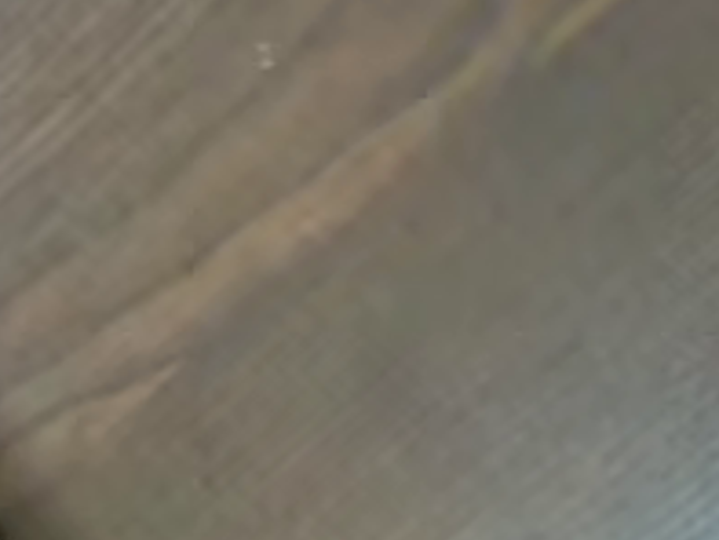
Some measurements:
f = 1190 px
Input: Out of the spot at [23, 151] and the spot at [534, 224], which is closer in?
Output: The spot at [534, 224]
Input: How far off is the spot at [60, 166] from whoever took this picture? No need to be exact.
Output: 39 centimeters
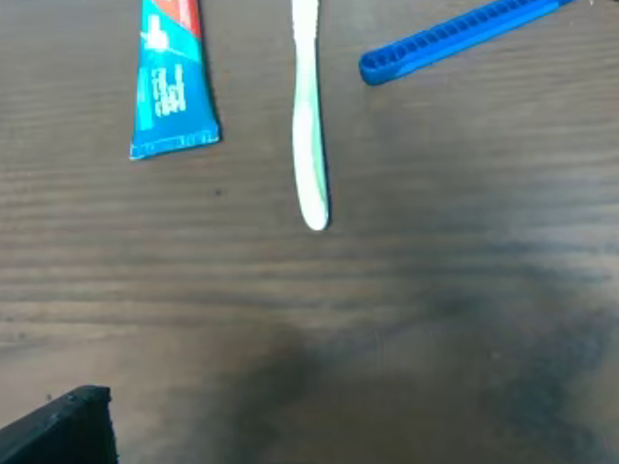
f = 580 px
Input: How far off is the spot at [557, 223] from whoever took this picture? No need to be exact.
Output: 18 centimeters
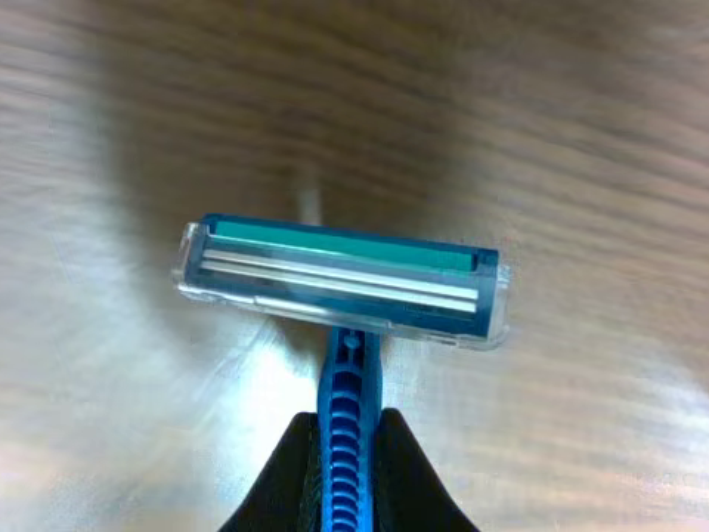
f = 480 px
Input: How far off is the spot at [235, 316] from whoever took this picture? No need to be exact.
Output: 10 centimeters
